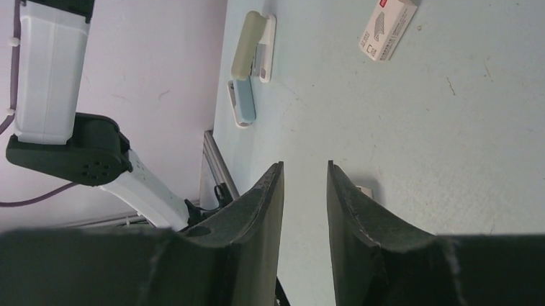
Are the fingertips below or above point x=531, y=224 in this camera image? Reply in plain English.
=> The fingertips appear above point x=531, y=224 in the camera image.
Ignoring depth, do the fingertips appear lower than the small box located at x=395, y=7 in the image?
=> Yes.
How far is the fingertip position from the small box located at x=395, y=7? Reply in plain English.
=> Roughly 17 cm.
